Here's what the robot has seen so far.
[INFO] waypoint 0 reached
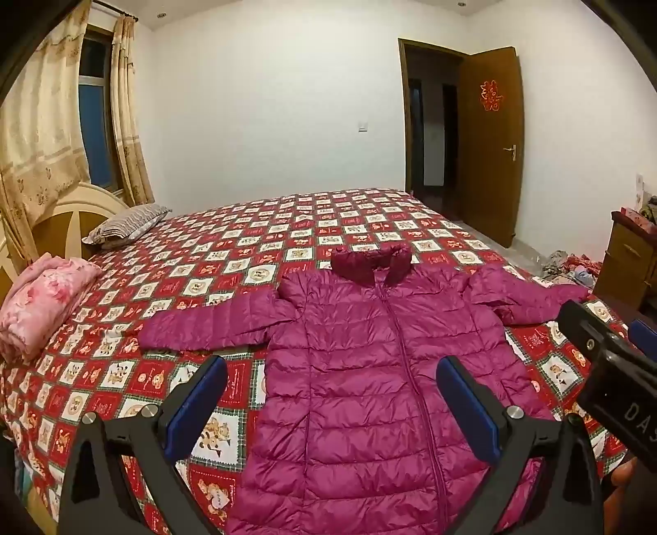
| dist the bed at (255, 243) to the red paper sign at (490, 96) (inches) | 76.2 |
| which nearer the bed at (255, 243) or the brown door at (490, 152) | bed |
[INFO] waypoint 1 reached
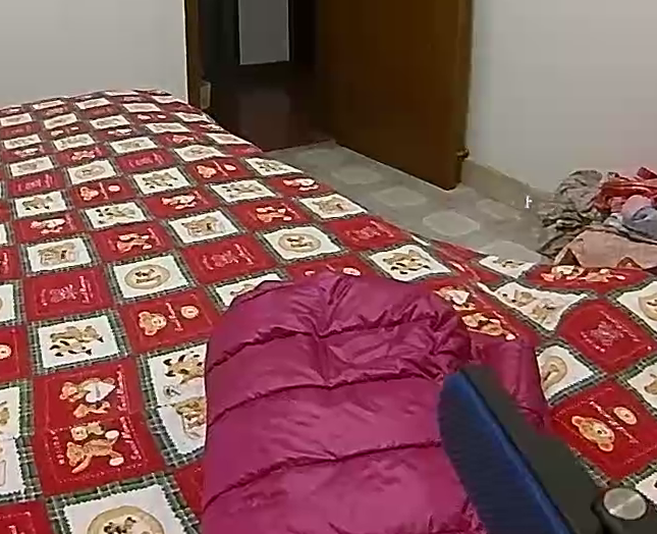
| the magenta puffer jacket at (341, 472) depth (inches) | 13.2 |
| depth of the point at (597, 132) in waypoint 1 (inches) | 68.7 |
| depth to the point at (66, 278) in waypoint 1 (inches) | 24.7 |
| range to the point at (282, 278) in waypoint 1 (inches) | 25.7 |
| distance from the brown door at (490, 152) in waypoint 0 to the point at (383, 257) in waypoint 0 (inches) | 72.5 |
